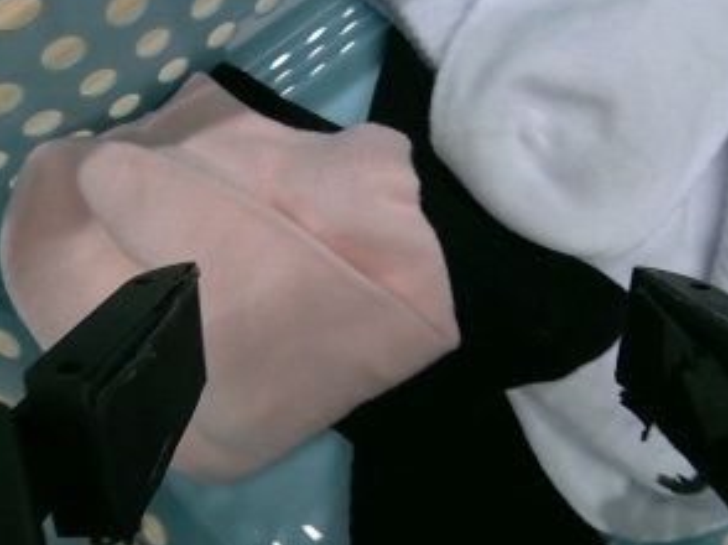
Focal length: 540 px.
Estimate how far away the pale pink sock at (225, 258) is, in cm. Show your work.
True size ≈ 9.0 cm
Endpoints: (158, 109), (308, 438)
Apparent size = √((308 − 158)² + (438 − 109)²) = 362 px
Depth = focal length × true size ÷ apparent size = 540 × 9.0 ÷ 362 = 13.4 cm
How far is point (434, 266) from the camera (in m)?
0.126
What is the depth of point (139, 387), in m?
0.071
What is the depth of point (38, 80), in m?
0.105
